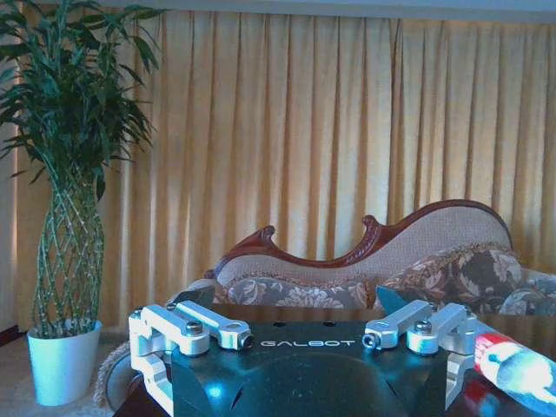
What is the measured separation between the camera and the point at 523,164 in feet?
8.159

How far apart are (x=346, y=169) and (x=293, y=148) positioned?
40.8cm

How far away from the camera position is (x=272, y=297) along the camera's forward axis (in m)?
1.603

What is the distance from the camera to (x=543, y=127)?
245.8cm

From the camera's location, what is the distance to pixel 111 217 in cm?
243.1

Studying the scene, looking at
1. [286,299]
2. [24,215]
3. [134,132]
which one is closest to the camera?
[286,299]

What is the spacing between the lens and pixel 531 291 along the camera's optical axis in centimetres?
144.5

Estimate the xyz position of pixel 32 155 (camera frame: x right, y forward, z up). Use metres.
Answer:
(-1.293, 1.775, 0.293)

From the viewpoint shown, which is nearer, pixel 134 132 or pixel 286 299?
pixel 286 299

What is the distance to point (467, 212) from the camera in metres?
1.881

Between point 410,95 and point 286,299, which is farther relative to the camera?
point 410,95

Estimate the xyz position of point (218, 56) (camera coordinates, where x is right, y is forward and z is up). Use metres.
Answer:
(-0.431, 2.415, 1.100)

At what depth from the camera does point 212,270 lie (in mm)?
1898

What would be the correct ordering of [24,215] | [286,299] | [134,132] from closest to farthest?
[286,299] < [134,132] < [24,215]

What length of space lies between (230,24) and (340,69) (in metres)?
0.837

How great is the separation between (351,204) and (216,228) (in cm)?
98.0

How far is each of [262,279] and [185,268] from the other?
1.019 metres

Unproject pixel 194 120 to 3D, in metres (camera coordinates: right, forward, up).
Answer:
(-0.605, 2.426, 0.652)

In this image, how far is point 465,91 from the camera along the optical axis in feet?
8.071

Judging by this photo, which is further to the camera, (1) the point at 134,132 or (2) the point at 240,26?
(2) the point at 240,26

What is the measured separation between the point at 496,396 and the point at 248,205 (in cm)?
211.1

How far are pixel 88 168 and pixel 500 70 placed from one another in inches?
110.35

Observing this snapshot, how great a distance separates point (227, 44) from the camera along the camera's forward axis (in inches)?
94.98
